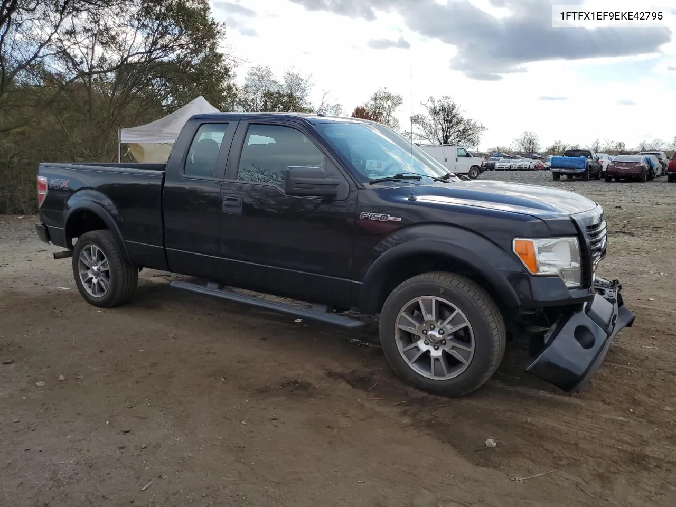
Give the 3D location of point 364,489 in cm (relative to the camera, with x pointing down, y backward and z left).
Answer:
(117, -280, -13)

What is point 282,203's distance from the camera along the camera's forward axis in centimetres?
438

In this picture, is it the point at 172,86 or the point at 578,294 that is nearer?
the point at 578,294

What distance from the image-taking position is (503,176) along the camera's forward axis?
4116cm

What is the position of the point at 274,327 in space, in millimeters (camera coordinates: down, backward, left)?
(693, -5289, 599)

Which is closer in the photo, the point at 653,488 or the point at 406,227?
the point at 653,488

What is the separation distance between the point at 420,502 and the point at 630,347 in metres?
2.82

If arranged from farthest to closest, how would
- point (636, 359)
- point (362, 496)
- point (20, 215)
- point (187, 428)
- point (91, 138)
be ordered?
point (91, 138)
point (20, 215)
point (636, 359)
point (187, 428)
point (362, 496)

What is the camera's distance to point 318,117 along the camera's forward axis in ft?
15.3

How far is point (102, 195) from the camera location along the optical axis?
18.3ft

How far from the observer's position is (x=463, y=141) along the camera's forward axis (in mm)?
70312

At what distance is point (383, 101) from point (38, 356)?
55754 millimetres

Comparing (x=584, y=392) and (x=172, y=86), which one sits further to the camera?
(x=172, y=86)

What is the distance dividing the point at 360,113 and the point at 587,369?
57.6 m

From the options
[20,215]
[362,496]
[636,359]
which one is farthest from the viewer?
[20,215]

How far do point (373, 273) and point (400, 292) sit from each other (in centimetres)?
24

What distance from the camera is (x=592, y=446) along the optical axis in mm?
3207

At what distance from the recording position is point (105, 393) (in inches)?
152

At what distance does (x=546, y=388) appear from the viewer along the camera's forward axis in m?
3.95

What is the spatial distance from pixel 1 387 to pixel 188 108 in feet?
43.9

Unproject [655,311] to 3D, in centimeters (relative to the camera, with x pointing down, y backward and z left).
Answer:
(57, -559, -315)

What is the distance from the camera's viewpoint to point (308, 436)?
3303 millimetres

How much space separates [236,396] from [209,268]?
1.45 m
